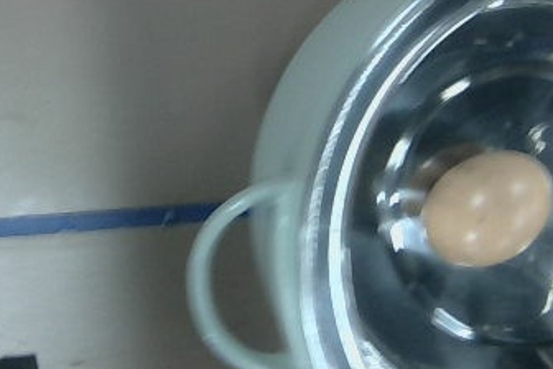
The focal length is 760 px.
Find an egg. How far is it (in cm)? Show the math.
Location: (486, 211)
Edge pixels: (424, 229), (552, 187)
Apparent size = sqrt((552 - 424)**2 + (229 - 187)**2) = 135 px
True size ~ 5.9 cm
Depth = focal length * true size / apparent size = 760 * 5.9 / 135 = 33.2 cm
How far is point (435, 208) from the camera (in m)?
0.34
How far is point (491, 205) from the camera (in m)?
0.33
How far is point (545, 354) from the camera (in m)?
0.36
